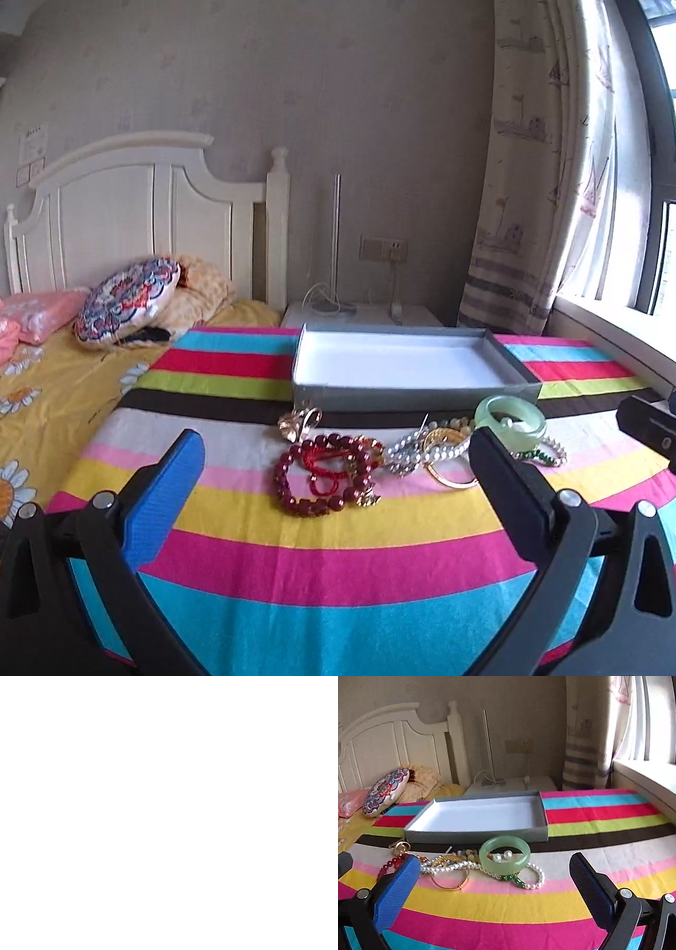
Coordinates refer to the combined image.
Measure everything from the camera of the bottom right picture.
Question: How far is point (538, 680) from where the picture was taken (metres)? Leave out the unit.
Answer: 0.875

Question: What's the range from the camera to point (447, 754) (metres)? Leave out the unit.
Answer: 1.106

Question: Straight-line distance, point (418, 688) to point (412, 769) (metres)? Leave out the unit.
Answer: 0.600

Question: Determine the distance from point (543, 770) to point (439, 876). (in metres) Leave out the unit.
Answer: 1.028

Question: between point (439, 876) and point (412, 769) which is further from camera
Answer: point (412, 769)

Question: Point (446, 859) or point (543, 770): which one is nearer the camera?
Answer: point (446, 859)

